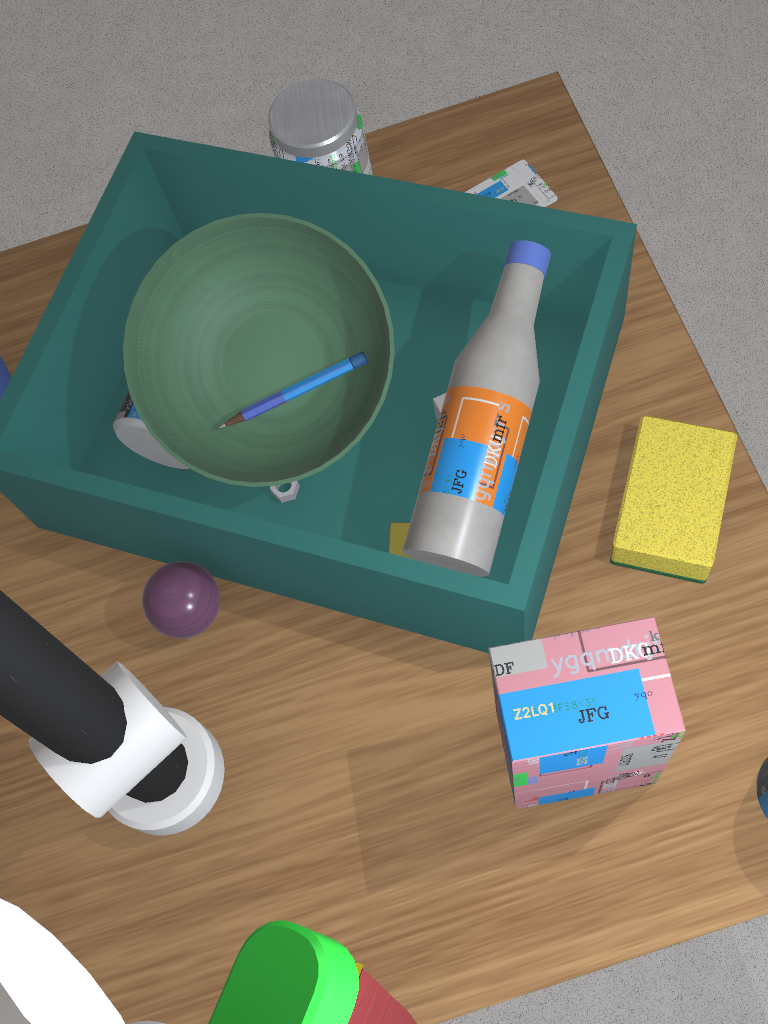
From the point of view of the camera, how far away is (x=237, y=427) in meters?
0.854

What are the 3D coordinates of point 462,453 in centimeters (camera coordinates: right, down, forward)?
(5.1, -3.8, 74.0)

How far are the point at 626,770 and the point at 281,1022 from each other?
38.0cm

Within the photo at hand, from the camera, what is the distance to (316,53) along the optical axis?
2.335m

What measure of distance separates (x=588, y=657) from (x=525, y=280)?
0.918 ft

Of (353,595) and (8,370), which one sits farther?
(8,370)

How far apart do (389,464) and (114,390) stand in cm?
24.3

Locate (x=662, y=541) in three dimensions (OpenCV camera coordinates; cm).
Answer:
(19.6, 2.1, 79.4)

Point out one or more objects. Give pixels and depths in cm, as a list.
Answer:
- ball (181,599): 80.3 cm
- bowl (255,343): 85.8 cm

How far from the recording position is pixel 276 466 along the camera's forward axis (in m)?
0.828

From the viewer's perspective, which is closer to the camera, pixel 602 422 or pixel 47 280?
pixel 602 422

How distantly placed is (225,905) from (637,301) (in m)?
0.559

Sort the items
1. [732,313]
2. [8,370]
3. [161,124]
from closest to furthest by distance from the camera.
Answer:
[8,370] < [732,313] < [161,124]

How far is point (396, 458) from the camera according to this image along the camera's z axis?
884 millimetres

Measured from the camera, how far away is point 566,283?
872 millimetres

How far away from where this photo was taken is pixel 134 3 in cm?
245.6

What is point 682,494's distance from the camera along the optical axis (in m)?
0.806

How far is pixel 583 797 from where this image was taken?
76.9cm
